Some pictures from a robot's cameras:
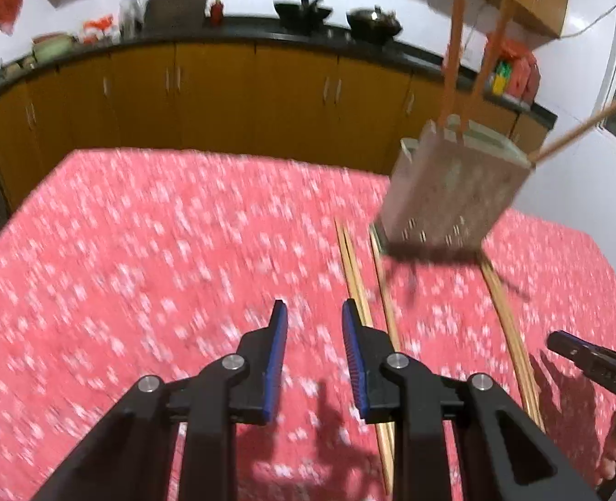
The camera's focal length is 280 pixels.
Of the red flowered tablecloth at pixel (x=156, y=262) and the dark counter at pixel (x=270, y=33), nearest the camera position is the red flowered tablecloth.
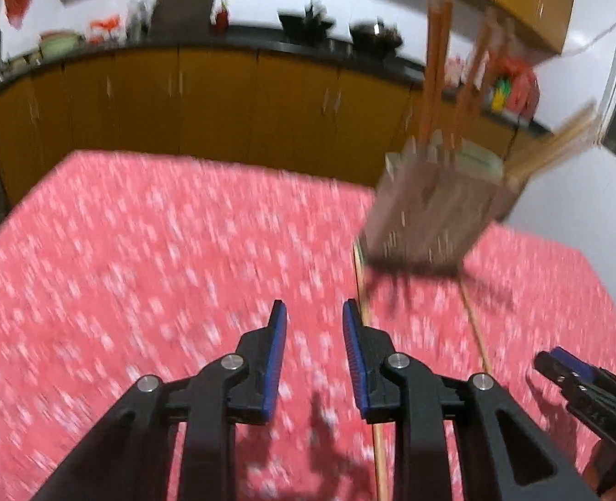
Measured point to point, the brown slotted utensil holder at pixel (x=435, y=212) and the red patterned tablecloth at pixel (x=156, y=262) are 10.7 inches apart.
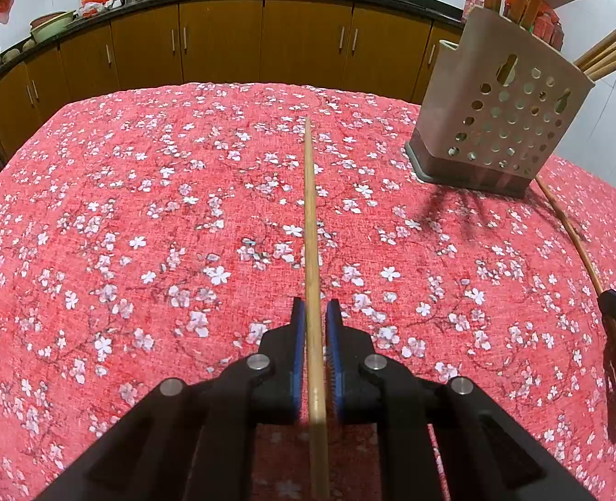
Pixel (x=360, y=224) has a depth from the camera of 6.7 inches.
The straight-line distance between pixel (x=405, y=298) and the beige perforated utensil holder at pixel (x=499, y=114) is 6.0 inches.
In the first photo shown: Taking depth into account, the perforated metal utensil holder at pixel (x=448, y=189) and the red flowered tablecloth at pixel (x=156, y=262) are 10.7 inches apart.
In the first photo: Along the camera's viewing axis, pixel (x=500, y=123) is 50.8 inches out.
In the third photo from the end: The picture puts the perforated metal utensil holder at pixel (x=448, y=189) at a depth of 8.9 inches.
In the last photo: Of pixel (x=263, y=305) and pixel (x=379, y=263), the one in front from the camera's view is pixel (x=263, y=305).
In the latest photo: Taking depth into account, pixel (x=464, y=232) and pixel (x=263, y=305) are 5.7 inches apart.
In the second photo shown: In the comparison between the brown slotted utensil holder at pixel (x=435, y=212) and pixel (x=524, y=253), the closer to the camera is the brown slotted utensil holder at pixel (x=435, y=212).
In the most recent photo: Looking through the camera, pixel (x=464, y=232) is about 7.0 inches away.
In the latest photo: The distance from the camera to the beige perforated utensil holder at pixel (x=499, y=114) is 6.0 inches.
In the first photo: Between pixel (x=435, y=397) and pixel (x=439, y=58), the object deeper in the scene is pixel (x=439, y=58).
